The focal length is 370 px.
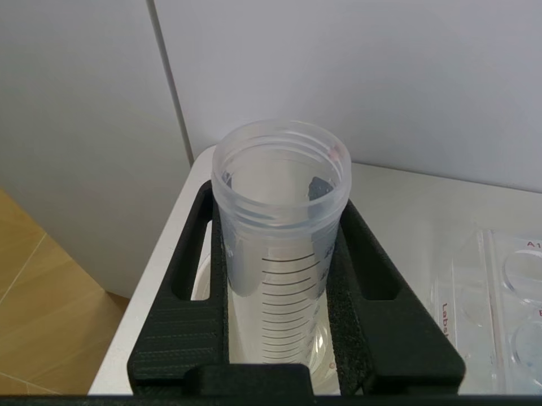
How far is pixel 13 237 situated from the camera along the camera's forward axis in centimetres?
118.0

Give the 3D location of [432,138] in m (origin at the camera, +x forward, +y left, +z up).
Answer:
(0.295, -0.125, 0.050)

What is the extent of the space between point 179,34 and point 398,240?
22.9 centimetres

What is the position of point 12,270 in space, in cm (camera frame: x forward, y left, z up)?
(111.1, 84.3, -22.0)

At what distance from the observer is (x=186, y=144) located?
37.7cm

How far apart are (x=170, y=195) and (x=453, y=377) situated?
0.442 m

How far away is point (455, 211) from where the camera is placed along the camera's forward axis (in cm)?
30.2

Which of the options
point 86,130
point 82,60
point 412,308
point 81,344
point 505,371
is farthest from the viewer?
point 81,344

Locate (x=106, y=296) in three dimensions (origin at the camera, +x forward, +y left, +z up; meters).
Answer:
(1.056, 0.494, -0.283)

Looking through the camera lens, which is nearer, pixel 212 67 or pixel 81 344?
pixel 212 67

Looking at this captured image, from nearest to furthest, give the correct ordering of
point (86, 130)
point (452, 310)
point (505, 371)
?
point (505, 371), point (452, 310), point (86, 130)

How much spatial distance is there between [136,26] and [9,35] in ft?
0.460

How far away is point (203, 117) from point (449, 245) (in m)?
0.231

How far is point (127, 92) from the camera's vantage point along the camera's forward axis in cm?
33.0

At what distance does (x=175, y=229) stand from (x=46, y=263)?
1066mm

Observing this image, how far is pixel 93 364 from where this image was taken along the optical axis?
943 mm

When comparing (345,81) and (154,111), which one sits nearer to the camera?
(345,81)

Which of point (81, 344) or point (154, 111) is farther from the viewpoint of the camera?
point (81, 344)

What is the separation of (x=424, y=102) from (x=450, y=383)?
24.3 cm

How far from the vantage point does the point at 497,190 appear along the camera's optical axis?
1.023 feet

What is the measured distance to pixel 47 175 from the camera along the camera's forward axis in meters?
0.529

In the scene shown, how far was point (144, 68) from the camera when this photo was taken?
0.300 metres

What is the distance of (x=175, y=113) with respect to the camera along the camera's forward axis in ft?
1.106
